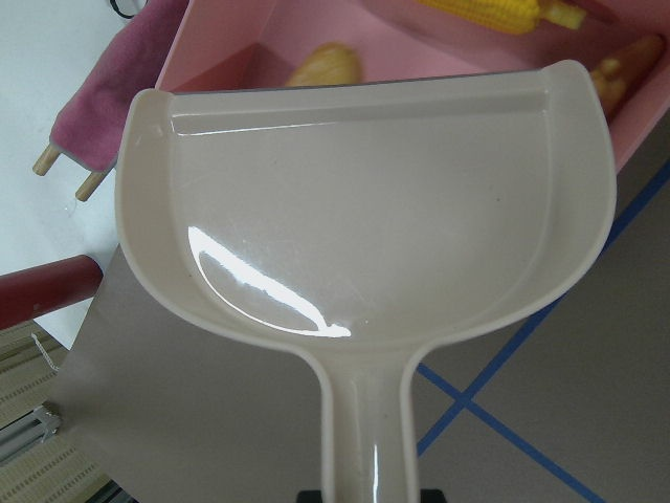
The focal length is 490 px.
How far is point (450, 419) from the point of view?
1.563 ft

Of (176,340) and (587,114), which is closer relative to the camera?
(587,114)

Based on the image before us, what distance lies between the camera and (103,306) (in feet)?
1.906

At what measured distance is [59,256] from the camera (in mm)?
709

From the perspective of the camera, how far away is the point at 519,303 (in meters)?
0.194

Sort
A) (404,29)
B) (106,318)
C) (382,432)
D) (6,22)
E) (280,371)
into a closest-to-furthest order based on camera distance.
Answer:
(382,432)
(404,29)
(280,371)
(106,318)
(6,22)

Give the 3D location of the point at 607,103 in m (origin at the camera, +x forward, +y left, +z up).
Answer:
(0.348, -0.195, 0.108)

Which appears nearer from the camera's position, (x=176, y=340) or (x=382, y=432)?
(x=382, y=432)

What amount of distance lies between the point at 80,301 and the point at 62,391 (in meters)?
0.123

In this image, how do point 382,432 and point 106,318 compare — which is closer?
point 382,432

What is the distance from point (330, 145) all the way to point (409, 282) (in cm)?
7.7

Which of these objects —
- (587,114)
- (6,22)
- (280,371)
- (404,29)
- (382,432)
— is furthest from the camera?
(6,22)

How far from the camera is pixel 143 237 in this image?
208mm

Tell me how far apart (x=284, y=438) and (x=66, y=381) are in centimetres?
30.6

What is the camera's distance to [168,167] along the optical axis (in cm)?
23.7

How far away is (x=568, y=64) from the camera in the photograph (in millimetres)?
223

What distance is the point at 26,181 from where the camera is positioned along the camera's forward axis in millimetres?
697

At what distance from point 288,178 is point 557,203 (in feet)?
0.409

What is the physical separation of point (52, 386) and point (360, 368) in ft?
2.031

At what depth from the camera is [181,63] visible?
0.376 meters

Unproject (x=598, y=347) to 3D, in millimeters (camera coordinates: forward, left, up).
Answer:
(421, -227, -80)

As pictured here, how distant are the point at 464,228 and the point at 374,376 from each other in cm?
9.1

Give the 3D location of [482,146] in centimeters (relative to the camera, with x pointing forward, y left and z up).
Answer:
(23.3, -7.0, 5.2)
